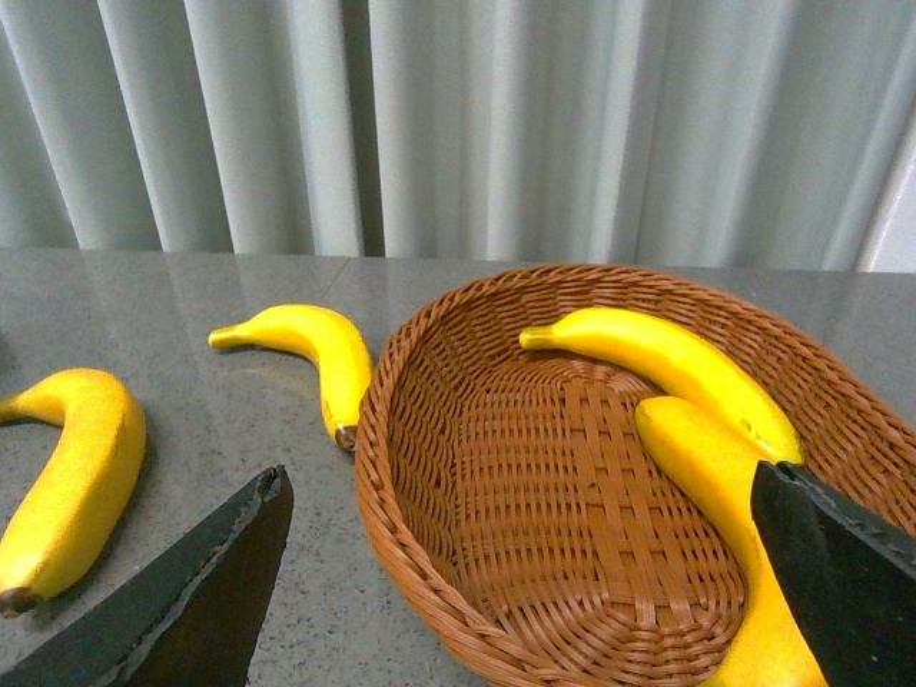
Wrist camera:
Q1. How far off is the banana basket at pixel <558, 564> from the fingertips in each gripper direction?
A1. Looks like 38 mm right, 149 mm down and 104 mm forward.

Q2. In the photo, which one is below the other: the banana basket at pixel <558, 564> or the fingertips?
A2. In the photo, the banana basket at pixel <558, 564> is below the fingertips.

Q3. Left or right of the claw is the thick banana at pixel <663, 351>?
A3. The answer is right.

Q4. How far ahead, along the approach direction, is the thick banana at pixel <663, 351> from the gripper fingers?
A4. Approx. 242 mm.

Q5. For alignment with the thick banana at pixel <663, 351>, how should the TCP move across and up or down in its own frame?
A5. The alignment correction needed for the thick banana at pixel <663, 351> in the gripper frame is 122 mm right and 115 mm down.

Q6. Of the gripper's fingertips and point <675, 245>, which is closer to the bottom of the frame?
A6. The gripper's fingertips are nearer the bottom of the frame than point <675, 245>.

